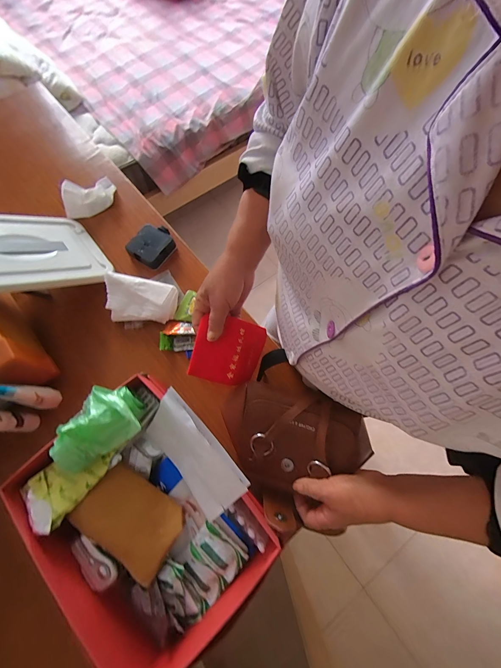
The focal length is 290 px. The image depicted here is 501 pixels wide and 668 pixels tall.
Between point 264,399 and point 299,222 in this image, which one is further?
point 264,399

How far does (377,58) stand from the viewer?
0.158 meters

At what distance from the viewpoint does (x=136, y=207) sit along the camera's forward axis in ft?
2.083

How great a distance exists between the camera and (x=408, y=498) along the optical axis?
312mm

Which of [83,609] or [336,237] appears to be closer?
[336,237]

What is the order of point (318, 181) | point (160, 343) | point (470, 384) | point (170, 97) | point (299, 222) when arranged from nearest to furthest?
point (470, 384)
point (318, 181)
point (299, 222)
point (160, 343)
point (170, 97)

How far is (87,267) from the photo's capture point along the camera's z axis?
52.9 centimetres

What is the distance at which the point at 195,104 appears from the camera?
45.87 inches

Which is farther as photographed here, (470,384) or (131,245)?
(131,245)

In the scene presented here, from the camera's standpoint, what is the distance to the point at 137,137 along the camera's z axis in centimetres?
111.7

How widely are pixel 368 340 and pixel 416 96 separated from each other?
0.150 meters

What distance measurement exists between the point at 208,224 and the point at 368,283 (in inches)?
56.77

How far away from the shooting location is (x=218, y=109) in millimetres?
1165

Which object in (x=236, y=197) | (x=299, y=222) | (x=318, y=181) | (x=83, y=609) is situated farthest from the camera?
(x=236, y=197)

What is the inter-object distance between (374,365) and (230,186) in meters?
1.435

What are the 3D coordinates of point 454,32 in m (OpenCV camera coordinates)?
(0.091, -0.135, 0.127)

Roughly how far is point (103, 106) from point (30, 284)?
1125 mm

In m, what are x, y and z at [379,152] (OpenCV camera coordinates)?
(0.076, -0.106, 0.167)

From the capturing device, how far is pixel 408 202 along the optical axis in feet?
0.516

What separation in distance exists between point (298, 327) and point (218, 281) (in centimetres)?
13.4

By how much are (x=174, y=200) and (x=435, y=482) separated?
133.6cm

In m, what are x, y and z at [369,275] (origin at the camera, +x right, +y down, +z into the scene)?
(0.082, -0.041, 0.197)

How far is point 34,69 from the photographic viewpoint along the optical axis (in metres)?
1.105
